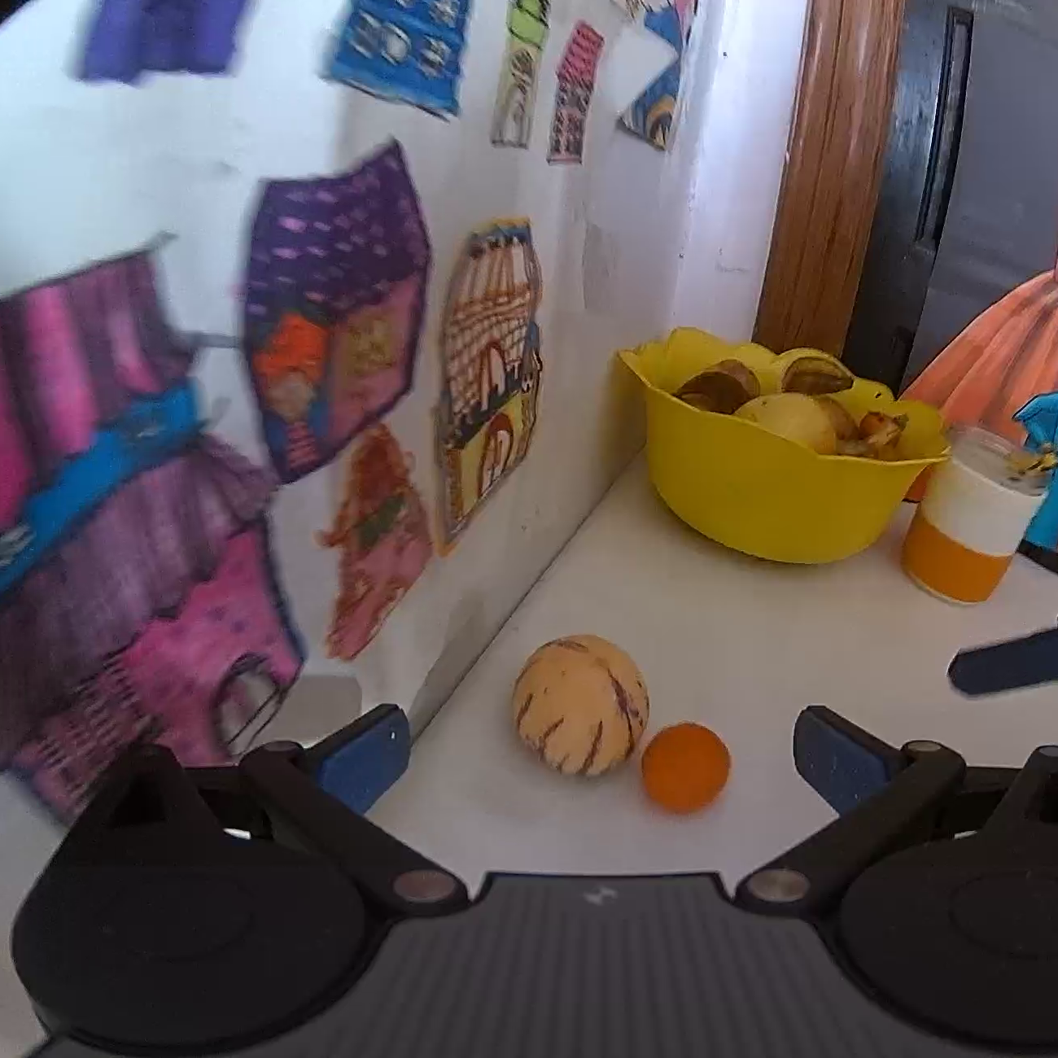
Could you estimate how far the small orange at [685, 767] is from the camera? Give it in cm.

roughly 20.7 cm

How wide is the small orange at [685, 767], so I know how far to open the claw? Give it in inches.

roughly 1.4 in

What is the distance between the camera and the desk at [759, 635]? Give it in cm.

roughly 31.0 cm

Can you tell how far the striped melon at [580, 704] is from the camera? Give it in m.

roughly 0.202 m

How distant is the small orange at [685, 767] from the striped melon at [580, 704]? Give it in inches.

roughly 1.8 in

